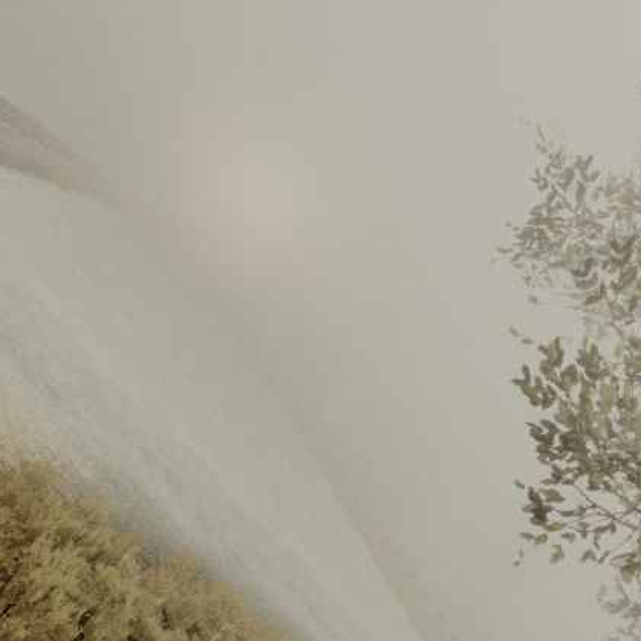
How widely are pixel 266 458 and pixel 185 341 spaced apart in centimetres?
984

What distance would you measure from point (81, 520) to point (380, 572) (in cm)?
2519

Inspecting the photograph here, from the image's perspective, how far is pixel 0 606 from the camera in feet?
13.6

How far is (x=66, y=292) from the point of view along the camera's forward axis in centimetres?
1601

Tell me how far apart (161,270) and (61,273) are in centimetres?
3191

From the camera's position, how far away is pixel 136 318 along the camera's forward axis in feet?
75.9

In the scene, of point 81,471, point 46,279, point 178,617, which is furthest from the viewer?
point 46,279

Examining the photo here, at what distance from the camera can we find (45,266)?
16224 mm

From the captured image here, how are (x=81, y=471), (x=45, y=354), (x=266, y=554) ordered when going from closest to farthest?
1. (x=81, y=471)
2. (x=45, y=354)
3. (x=266, y=554)

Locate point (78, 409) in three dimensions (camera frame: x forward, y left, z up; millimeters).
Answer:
(9666, 4573, -1772)

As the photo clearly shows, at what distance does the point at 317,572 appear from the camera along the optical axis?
1577 cm

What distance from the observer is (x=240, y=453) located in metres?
19.9

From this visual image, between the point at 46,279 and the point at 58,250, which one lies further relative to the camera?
the point at 58,250

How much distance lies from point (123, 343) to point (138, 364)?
42.1 inches

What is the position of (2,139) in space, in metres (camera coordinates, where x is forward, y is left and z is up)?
(20.09, 11.45, 6.32)

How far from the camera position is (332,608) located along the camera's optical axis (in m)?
14.0

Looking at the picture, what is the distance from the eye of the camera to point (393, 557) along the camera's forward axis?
32.1m

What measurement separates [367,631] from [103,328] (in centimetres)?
1356

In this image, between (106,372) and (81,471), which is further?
(106,372)

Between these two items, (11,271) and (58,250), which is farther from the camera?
(58,250)
